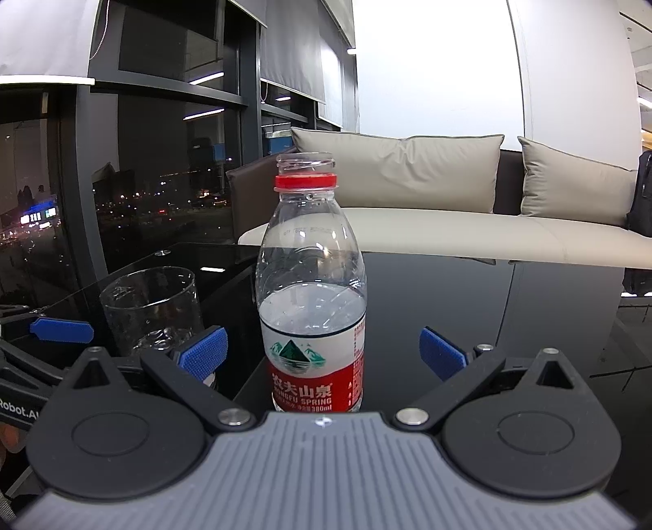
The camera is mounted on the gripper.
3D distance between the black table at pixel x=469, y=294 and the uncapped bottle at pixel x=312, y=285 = 32.3 centimeters
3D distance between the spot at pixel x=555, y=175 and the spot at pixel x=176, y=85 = 195.5 centimeters
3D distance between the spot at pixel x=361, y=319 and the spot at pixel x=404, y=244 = 71.1 centimeters
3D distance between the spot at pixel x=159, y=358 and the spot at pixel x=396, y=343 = 25.2 centimeters
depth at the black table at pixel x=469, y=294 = 38.7 centimeters
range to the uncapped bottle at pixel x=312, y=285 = 14.5 centimeters
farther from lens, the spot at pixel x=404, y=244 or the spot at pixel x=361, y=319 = the spot at pixel x=404, y=244
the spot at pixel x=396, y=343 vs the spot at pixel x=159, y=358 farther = the spot at pixel x=396, y=343
